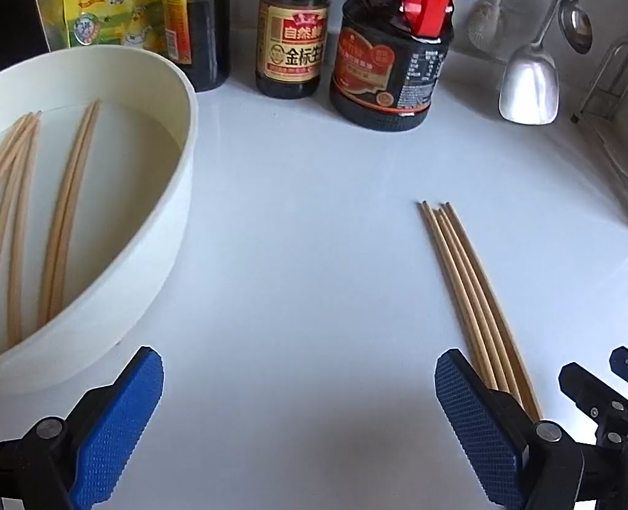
depth of pixel column 402, row 247 (metres) ... 0.265
pixel column 489, row 406 depth value (metres) ... 0.083
depth of pixel column 248, row 364 (metres) ... 0.205
